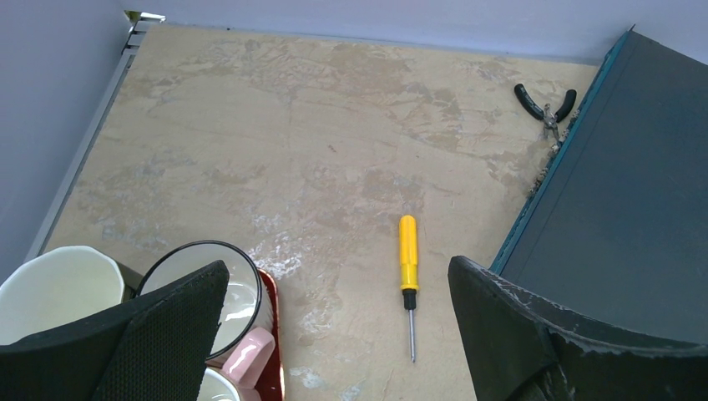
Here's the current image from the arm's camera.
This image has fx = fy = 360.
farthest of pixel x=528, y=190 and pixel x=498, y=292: Pixel x=528, y=190.
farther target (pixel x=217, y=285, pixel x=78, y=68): Pixel x=78, y=68.
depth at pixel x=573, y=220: 36.6 centimeters.
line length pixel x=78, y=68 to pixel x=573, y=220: 61.1 centimeters.
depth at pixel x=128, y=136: 43.1 centimeters.
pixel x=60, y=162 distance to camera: 42.0 centimeters.
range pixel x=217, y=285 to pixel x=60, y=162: 42.1 centimeters.
